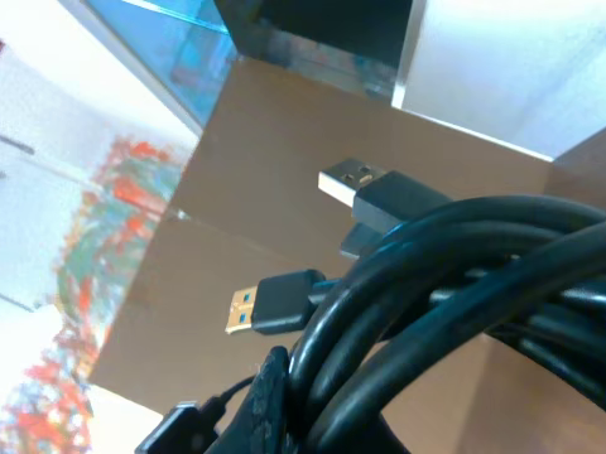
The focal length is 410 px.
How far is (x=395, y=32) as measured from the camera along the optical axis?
84.1cm

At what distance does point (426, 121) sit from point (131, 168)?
2.39m

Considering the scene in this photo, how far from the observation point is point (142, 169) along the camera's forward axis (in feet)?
9.32

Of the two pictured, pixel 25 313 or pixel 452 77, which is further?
pixel 25 313

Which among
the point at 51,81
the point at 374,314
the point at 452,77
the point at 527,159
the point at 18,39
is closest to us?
the point at 374,314

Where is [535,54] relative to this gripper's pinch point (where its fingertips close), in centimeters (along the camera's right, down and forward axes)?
(35.3, -29.8, 51.3)

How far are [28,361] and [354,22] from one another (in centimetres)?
269.6

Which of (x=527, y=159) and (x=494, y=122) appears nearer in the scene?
(x=494, y=122)

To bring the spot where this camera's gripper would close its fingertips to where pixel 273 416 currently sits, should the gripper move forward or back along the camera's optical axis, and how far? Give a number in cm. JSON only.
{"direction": "back", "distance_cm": 3.0}

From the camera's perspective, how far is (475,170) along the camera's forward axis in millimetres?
919

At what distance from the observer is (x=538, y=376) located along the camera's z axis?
0.61 meters

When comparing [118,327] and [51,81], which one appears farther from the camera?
[51,81]

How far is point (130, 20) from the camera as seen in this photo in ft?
4.44

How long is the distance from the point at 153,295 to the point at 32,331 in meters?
2.24

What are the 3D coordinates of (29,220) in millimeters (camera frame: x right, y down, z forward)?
(-1827, -47, 2792)

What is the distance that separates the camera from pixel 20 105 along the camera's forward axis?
2.34m

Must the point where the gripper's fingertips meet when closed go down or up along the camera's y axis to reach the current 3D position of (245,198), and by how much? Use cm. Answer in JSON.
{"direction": "up", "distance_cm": 10.1}

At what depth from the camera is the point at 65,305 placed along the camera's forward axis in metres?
2.67

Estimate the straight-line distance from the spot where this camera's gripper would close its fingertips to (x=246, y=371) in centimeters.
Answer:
86.0

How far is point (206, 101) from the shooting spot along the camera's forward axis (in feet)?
6.03

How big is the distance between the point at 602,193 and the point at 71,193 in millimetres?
3002

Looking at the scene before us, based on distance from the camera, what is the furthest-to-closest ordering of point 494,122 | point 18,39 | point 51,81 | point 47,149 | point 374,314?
point 47,149 → point 51,81 → point 18,39 → point 494,122 → point 374,314

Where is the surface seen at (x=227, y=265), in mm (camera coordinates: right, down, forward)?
(-170, 88, 942)

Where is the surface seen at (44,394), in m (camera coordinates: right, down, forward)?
(-1.510, 0.980, 2.443)

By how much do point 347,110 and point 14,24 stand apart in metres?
1.48

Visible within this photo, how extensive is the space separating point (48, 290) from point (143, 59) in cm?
187.8

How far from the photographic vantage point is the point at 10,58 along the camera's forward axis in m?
2.17
